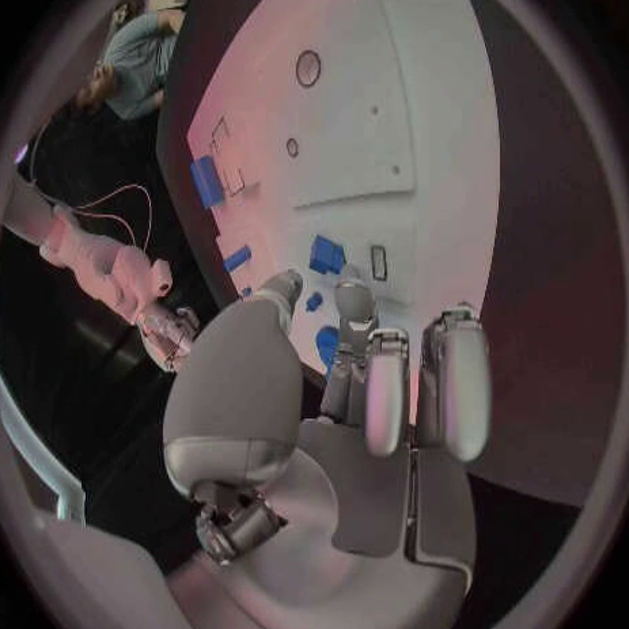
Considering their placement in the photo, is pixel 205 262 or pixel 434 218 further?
pixel 205 262

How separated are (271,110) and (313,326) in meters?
0.21

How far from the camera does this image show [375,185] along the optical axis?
106mm

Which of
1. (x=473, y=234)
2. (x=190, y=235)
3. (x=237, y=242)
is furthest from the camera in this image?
(x=190, y=235)

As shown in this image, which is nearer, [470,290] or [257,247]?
[470,290]

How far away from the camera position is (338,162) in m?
0.11

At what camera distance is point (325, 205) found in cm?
14.6

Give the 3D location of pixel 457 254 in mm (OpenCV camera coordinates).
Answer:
(93, -31, 97)

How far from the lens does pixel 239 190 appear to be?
0.18m

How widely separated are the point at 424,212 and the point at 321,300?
136 millimetres

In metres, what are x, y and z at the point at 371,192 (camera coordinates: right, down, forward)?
(0.038, -0.066, 0.111)

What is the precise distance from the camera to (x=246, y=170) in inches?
6.57

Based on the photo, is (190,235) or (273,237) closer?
(273,237)

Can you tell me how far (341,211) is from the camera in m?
0.14

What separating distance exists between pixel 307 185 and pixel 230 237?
0.19 metres

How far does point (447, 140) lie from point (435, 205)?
0.110 feet

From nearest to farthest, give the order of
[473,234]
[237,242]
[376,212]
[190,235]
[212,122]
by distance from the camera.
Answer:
[473,234] → [376,212] → [212,122] → [237,242] → [190,235]

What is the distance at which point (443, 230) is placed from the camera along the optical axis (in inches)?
3.80

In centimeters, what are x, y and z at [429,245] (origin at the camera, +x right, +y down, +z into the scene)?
(7.7, -3.7, 10.7)

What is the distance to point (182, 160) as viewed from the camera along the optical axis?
0.28 metres

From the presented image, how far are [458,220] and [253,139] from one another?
0.19 m

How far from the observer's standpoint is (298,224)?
0.18 m
